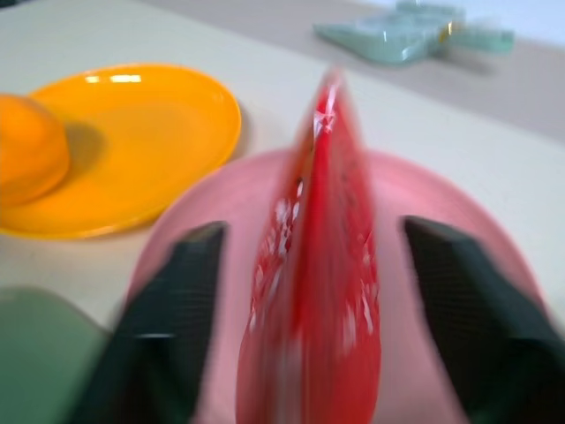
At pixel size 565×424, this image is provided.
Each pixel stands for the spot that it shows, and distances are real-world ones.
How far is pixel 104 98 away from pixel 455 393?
343 millimetres

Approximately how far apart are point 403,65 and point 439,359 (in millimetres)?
361

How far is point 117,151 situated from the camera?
27.0 centimetres

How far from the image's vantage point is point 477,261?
7.3 cm

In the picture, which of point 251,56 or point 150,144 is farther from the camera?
point 251,56

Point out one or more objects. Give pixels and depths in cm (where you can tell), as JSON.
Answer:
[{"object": "red slice", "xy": [322, 291]}, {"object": "orange fruit", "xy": [27, 147], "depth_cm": 21.1}]

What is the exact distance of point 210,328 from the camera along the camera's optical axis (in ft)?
0.262

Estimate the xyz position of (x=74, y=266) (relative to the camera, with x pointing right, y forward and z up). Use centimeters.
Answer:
(-11.7, 19.9, -3.2)

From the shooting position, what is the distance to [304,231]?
0.093 m

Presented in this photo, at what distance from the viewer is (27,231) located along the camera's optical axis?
8.00 inches

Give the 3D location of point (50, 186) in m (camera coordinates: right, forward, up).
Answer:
(-0.151, 0.230, 0.016)

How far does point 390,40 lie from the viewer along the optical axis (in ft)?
1.235

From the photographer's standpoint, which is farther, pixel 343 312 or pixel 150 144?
pixel 150 144

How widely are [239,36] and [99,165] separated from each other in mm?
261

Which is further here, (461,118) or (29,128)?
(461,118)

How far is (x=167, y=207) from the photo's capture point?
212 mm

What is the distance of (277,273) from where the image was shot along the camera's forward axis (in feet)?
0.337

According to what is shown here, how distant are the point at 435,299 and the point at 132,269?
0.165 metres
